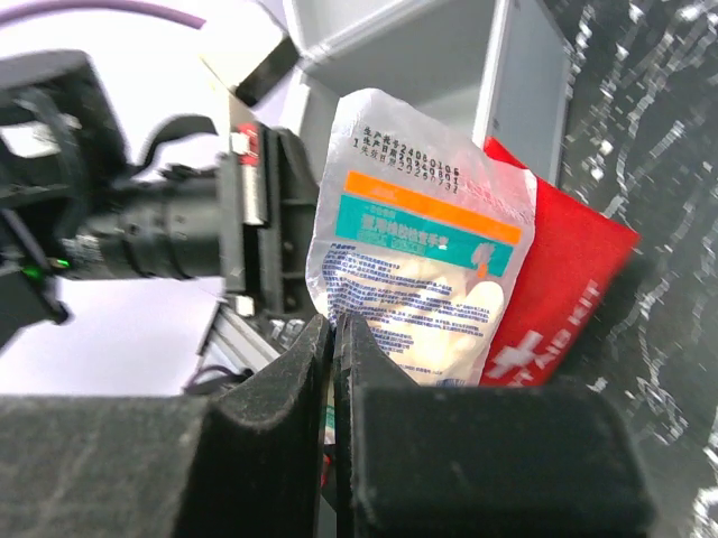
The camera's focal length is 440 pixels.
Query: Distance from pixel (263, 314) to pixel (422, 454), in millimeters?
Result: 207mm
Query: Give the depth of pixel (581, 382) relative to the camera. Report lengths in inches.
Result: 12.2in
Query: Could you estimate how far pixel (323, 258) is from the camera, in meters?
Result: 0.145m
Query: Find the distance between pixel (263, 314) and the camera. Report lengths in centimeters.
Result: 23.0cm
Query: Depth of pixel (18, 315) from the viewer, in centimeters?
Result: 21.9cm
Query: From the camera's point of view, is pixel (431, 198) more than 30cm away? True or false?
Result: false
